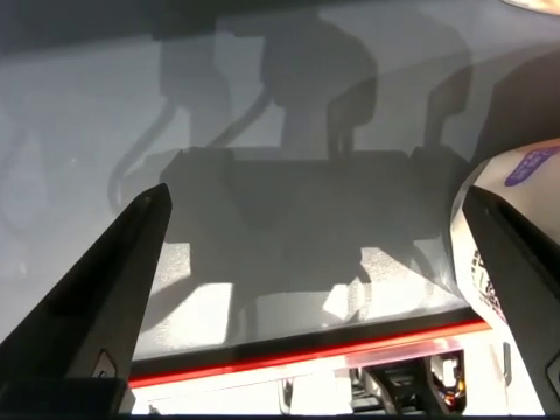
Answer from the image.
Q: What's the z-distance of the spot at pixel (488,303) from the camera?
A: 14.2 centimeters
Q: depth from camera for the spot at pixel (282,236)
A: 16.1 centimeters
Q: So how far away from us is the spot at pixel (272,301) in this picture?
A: 16.3 centimeters
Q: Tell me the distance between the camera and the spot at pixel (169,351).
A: 16.5 centimeters
